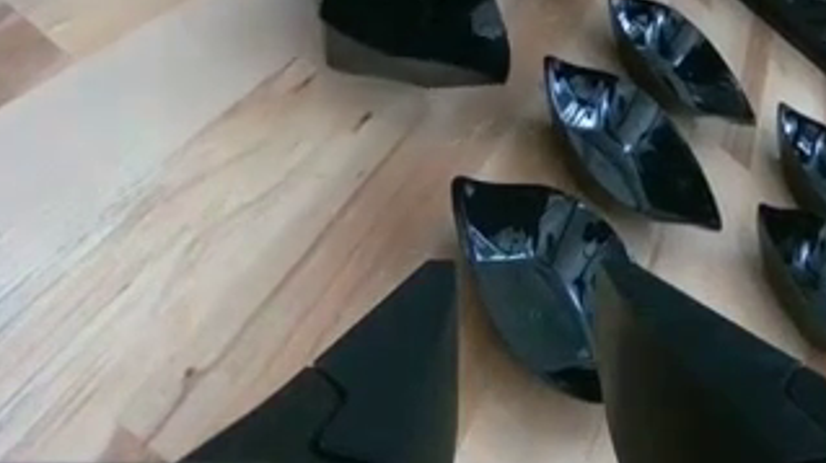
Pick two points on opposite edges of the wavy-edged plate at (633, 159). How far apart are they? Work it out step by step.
Real size ≈ 10.4 cm
Opposite edges: (543, 84), (721, 217)
Size in the image = √((721 − 543)² + (217 − 84)²) = 222 px
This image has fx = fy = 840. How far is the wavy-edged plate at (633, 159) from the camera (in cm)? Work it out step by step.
Depth = focal length × real size / size in the image = 840 × 10.4 / 222 = 39.4 cm
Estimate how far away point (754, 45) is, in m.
0.608
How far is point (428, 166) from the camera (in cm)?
34.0
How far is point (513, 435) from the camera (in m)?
0.278
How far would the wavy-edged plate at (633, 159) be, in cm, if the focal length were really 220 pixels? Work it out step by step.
Depth = focal length × real size / size in the image = 220 × 10.4 / 222 = 10.3 cm
